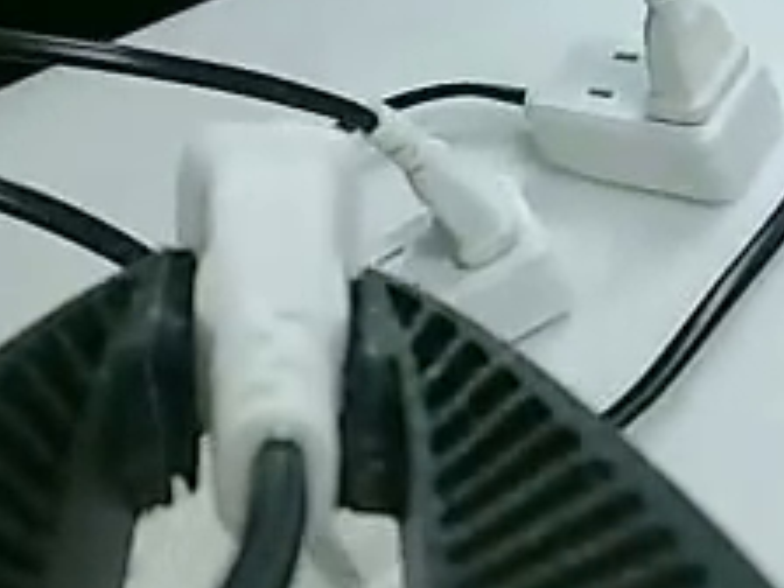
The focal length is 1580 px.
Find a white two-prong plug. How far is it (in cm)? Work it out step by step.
Location: (677, 113)
Endpoints: (599, 46), (759, 166)
Span in pixels = sqrt((759 - 599)**2 + (166 - 46)**2) = 200 px
Real span ~ 4.5 cm
Distance = focal length * real span / span in pixels = 1580 * 4.5 / 200 = 35.5 cm
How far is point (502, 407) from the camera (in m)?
0.111
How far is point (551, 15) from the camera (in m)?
0.411
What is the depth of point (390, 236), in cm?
34.3
